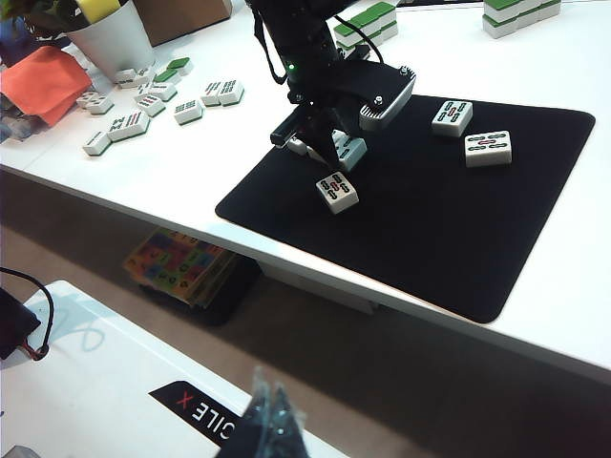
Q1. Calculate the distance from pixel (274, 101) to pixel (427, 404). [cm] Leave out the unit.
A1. 79.9

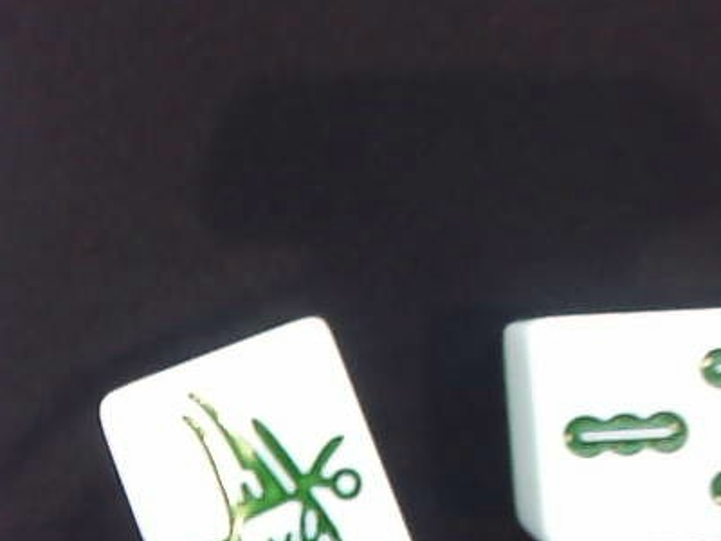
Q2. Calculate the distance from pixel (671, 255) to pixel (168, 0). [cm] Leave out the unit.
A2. 9.5

